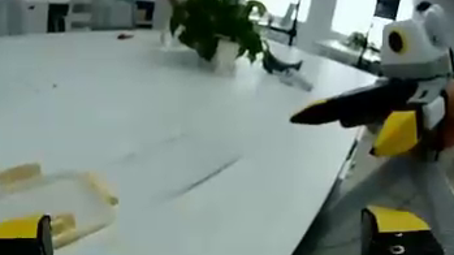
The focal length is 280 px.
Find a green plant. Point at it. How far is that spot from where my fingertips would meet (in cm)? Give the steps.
Where the fingertips would meet: pixel (201, 195), depth ≈ 12.4 cm
Green plant: pixel (210, 18), depth ≈ 87.9 cm
Forward = object depth - fingertip depth = 87.9 - 12.4 = 75.5 cm
Right of the fingertips ≈ 1.2 cm
Down from the fingertips ≈ -27.6 cm
Total distance = sqrt(forward^2 + right^2 + down^2) = sqrt(75.5^2 + 1.2^2 + (-27.6)^2) = 80.4 cm
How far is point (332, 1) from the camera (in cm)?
486.7
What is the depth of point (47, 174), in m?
0.32
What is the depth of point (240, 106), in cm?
71.0
